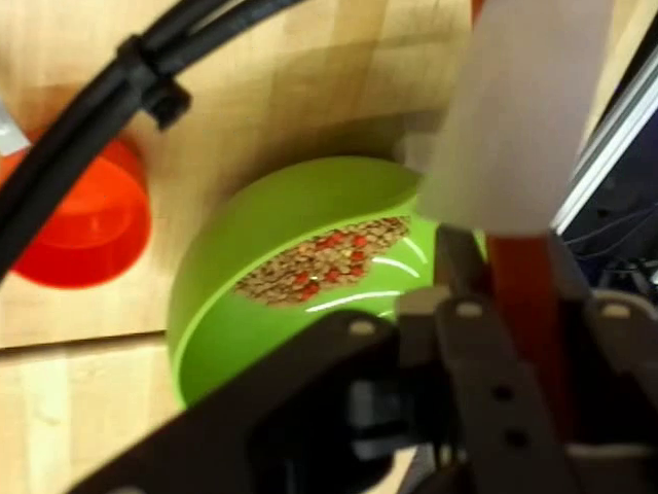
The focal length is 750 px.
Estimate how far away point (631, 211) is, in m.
0.902
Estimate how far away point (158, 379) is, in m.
0.515
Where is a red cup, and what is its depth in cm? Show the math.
Pixel: (85, 248)
Endpoints: (56, 287), (142, 171)
Apparent size = sqrt((142 - 56)^2 + (287 - 171)^2) = 144 px
Physical size: about 7.2 cm
Depth = focal length * physical size / apparent size = 750 * 7.2 / 144 = 37.5 cm
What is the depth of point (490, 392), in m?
0.098
